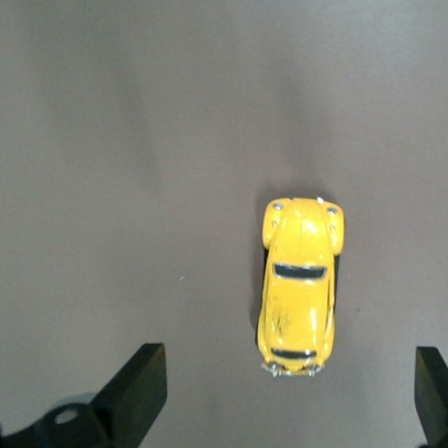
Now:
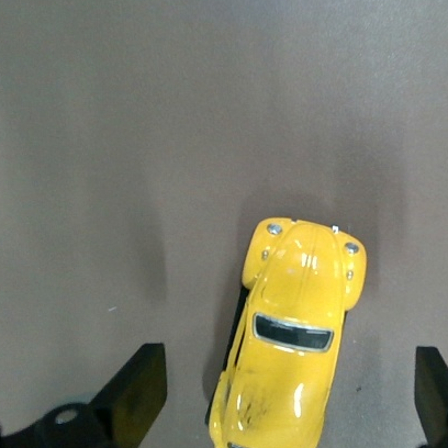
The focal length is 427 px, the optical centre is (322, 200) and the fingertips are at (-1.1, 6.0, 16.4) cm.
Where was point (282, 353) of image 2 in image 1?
[295, 284]
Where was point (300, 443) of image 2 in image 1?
[318, 341]
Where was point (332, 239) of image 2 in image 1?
[318, 207]
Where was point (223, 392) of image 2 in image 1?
[262, 320]
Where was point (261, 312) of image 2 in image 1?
[277, 261]
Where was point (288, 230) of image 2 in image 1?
[287, 205]
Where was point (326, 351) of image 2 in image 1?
[323, 280]
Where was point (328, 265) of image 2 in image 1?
[317, 224]
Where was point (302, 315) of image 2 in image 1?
[304, 259]
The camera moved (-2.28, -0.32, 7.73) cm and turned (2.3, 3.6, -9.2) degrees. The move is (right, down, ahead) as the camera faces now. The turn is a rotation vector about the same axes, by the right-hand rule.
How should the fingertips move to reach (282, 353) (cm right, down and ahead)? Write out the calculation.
Same point in image 1: (295, 284)
Lens distortion: small
Corrected for the turn = (295, 284) rotated by (-2.3, -3.6, 9.2) degrees = (253, 295)
Parallax in y = 295 - 353 = -58 px
Pixels from centre = 295 - 200 = 95 px
Depth = (focal length · move down - pixels from centre · move ahead) / parallax = (427 · (-0.32) - 95 · 7.73) / (-58) = (-136.64 - 734.35) / (-58) = -870.99 / (-58) = 15.0 cm
Right of the camera = (x - centre x) · depth / focal length = (282 - 322) · 15.0 / 427 = -1.4 cm
Down from the camera = (y - centre y) · depth / focal length = (353 - 200) · 15.0 / 427 = 5.4 cm
From the fingertips = (right, down, depth) - fingertips = (-1.4, 5.4, 15.0) - (-1.1, 6.0, 16.4) = (-0.3, -0.6, -1.4) cm
Between the fingers? yes
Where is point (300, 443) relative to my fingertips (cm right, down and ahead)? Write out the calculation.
Same point in image 1: (318, 341)
Lens distortion: small
Corrected for the turn = (318, 341) rotated by (-2.3, -3.6, 9.2) degrees = (267, 356)
Parallax in y = 356 - 443 = -87 px
Pixels from centre = 356 - 200 = 156 px
Depth = (focal length · move down - pixels from centre · move ahead) / parallax = (427 · (-0.32) - 156 · 7.73) / (-87) = (-136.64 - 1205.88) / (-87) = -1342.52 / (-87) = 15.4 cm
Right of the camera = (x - centre x) · depth / focal length = (300 - 322) · 15.4 / 427 = -0.8 cm
Down from the camera = (y - centre y) · depth / focal length = (443 - 200) · 15.4 / 427 = 8.8 cm
From the fingertips = (right, down, depth) - fingertips = (-0.8, 8.8, 15.4) - (-1.1, 6.0, 16.4) = (0.3, 2.8, -1.0) cm
Between the fingers? no
